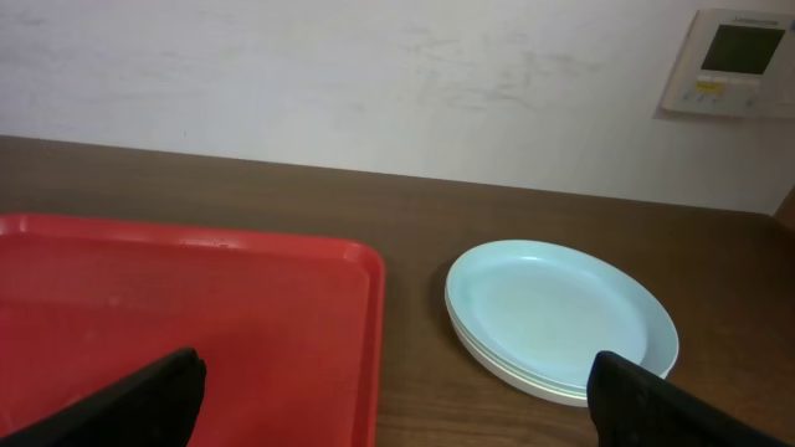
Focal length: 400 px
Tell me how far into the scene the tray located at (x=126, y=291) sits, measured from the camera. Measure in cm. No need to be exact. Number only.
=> 35
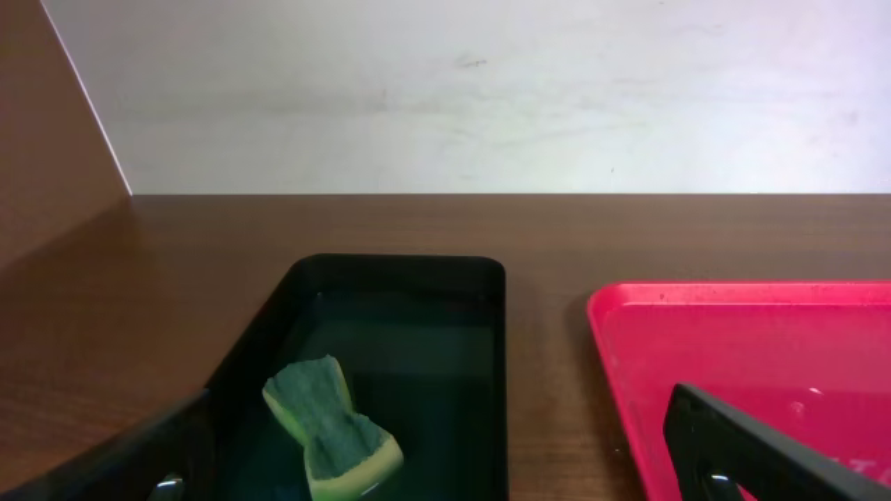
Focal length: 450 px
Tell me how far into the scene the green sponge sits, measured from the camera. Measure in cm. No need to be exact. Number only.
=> 25
